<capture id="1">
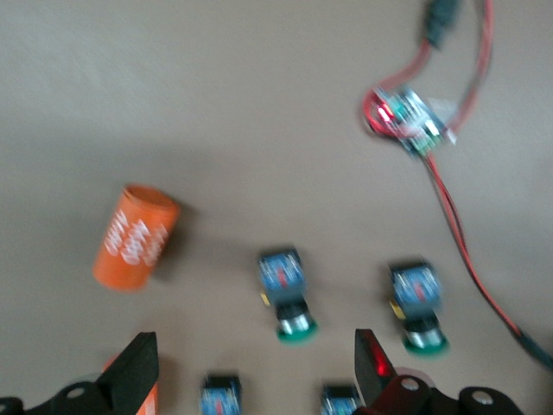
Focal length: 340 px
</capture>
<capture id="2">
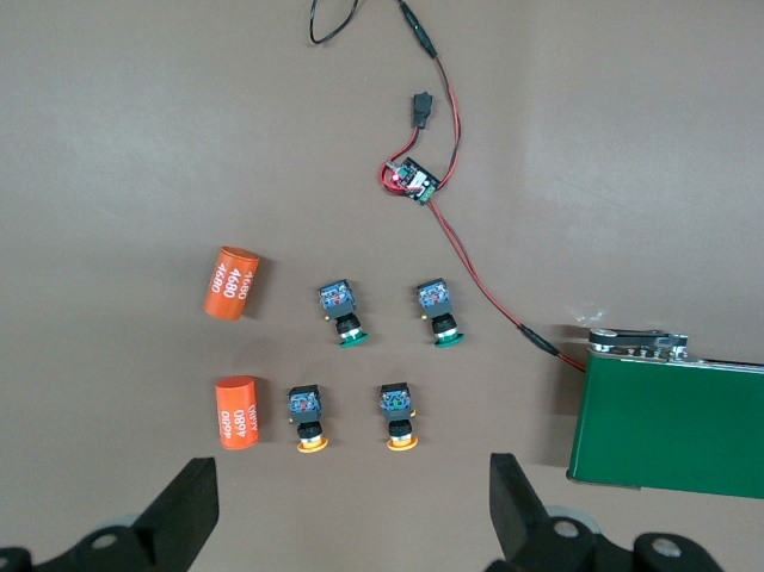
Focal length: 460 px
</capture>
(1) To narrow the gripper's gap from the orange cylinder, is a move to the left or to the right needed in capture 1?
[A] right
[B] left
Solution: B
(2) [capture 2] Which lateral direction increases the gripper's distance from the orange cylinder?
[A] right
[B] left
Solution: A
